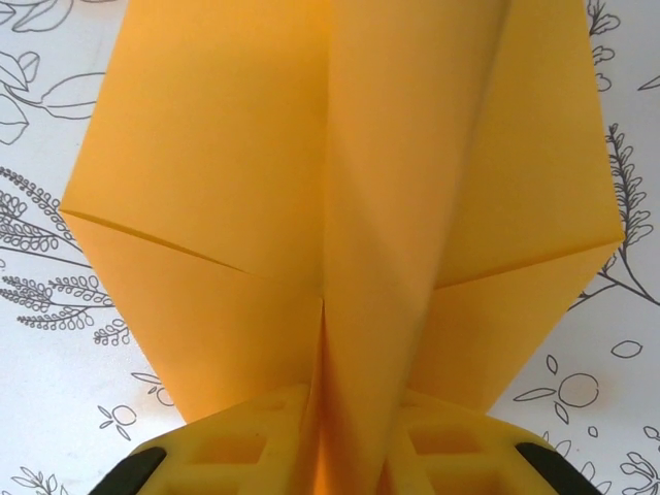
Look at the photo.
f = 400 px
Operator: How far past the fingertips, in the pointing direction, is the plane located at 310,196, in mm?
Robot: 8 millimetres.
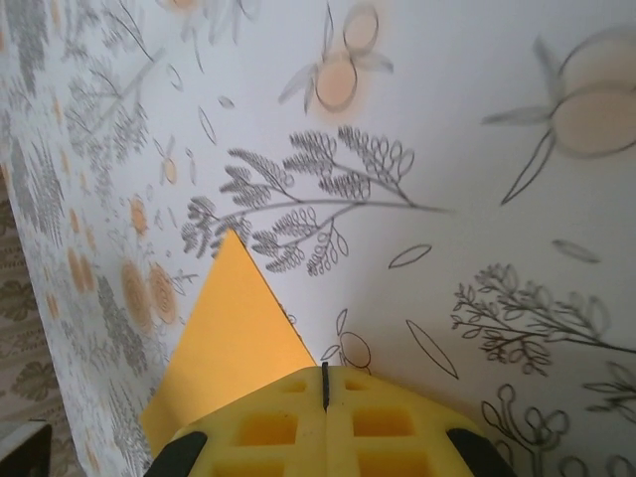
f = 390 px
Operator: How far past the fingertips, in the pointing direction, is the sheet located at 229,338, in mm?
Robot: 41 millimetres.
